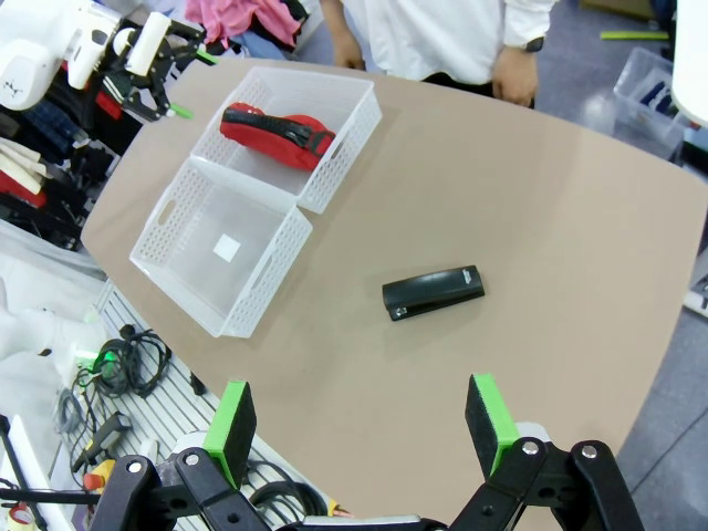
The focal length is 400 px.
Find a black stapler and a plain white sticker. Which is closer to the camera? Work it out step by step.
Black stapler: pixel (409, 298), depth ~ 45.6 cm
Plain white sticker: pixel (227, 246), depth ~ 65.1 cm
Compare the depths: 45.6 < 65.1
Closer: black stapler
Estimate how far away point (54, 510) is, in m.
0.71
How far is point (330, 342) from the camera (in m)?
0.52
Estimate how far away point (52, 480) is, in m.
0.86
